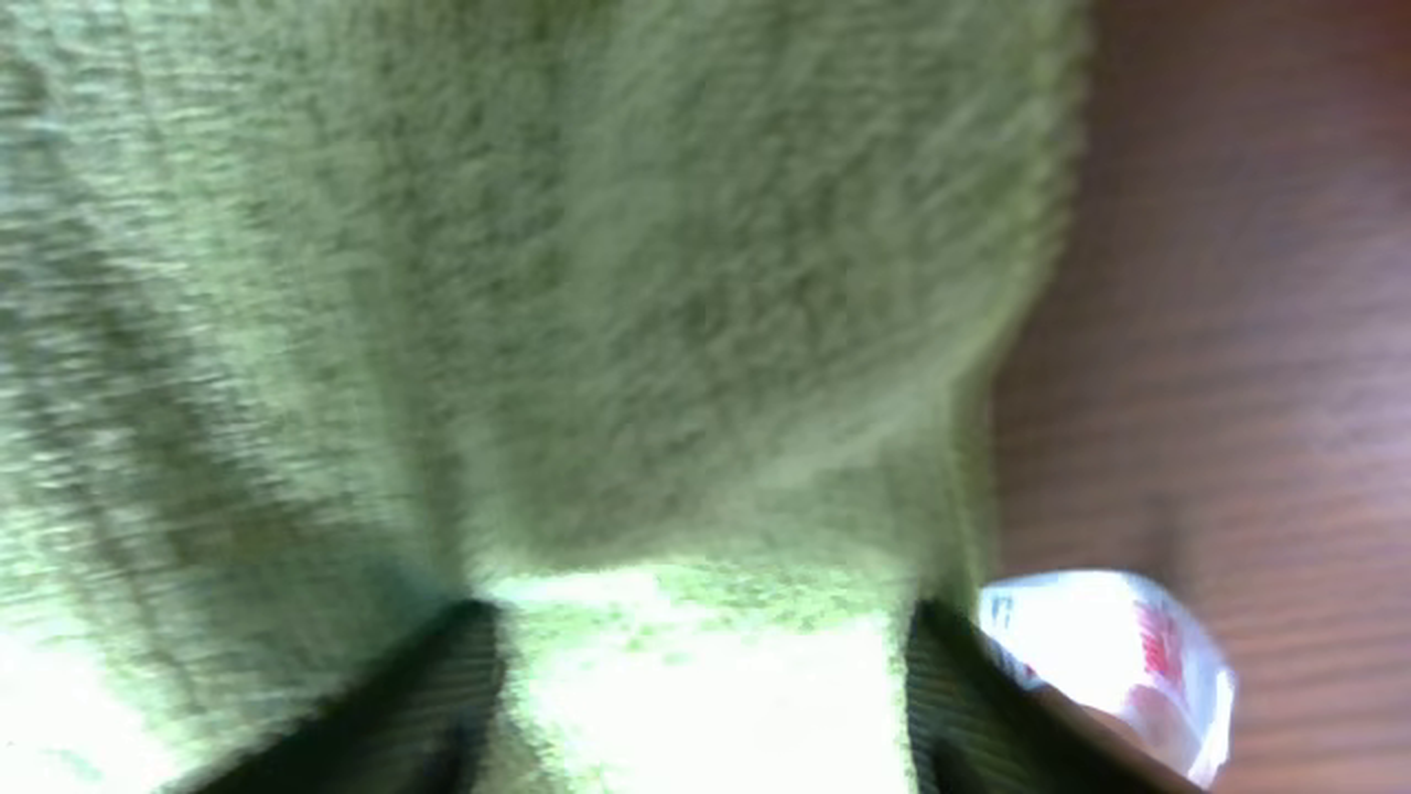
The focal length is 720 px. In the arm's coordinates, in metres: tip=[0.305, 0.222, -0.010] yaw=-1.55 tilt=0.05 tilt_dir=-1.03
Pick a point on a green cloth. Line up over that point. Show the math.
Green cloth: at (516, 290)
Where the gripper would land: (697, 652)
Gap right in the picture ≈ -0.019 m
Gap up in the picture ≈ 0.050 m
Picture right, in the arm's axes = (cos(yaw), sin(yaw)) = (cos(-1.55), sin(-1.55)) = (0.021, -1.000)
Picture up, in the arm's axes = (-sin(yaw), cos(yaw)) = (1.000, 0.021)
Move = gap right · picture right + gap up · picture up = -0.019 · (0.021, -1.000) + 0.050 · (1.000, 0.021) = (0.050, 0.020) m
New position = tip + move = (0.305, 0.222) + (0.050, 0.020) = (0.355, 0.242) m
Length of the move = √(0.050² + 0.020²) = 0.054 m
Lined up to begin with (within 0.02 m)? 0.054 ≥ 0.02, so no
